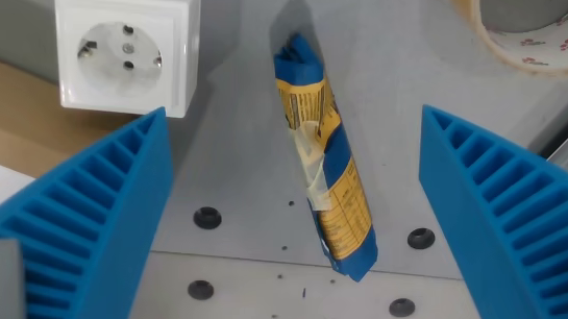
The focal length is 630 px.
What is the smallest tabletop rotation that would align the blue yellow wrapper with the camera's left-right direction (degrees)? 74
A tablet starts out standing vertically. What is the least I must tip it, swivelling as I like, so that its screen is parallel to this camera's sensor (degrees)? 58
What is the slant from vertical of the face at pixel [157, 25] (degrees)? 88
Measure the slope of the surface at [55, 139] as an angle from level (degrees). 87
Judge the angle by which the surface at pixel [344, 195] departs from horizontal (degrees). 49
